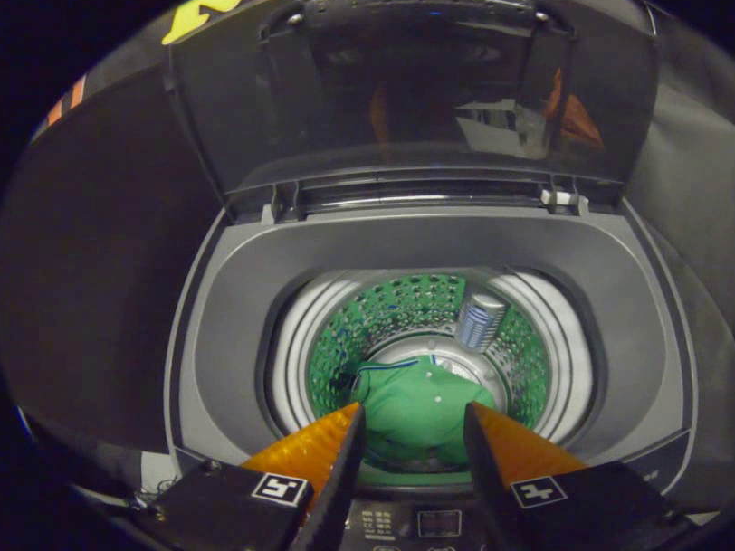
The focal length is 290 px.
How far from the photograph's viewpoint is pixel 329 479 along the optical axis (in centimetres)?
7.5

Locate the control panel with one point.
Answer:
[416,525]

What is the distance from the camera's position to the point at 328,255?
0.802 feet

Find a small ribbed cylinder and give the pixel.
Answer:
(480, 323)

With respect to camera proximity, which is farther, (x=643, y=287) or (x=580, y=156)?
(x=580, y=156)

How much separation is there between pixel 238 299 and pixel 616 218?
324 millimetres

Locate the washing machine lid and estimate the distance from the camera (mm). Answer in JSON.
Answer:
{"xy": [416, 81], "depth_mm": 155}

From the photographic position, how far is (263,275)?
245 millimetres

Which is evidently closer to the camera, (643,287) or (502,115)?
(643,287)

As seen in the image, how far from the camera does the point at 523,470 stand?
65mm

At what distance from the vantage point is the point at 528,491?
49 millimetres

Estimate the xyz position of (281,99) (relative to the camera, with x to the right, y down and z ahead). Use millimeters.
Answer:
(-73, -150, 170)

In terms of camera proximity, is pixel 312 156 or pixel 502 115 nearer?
pixel 502 115

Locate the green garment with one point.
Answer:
(416, 407)

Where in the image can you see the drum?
[379, 318]

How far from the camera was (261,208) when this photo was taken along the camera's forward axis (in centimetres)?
24.5

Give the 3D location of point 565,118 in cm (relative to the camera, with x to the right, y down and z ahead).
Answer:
(13.9, -14.3, 15.0)

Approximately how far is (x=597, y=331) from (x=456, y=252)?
137 mm

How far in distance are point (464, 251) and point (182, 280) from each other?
27.5 centimetres

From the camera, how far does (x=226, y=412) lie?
0.542ft

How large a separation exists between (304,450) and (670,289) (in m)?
0.242

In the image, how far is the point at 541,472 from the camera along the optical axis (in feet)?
0.201
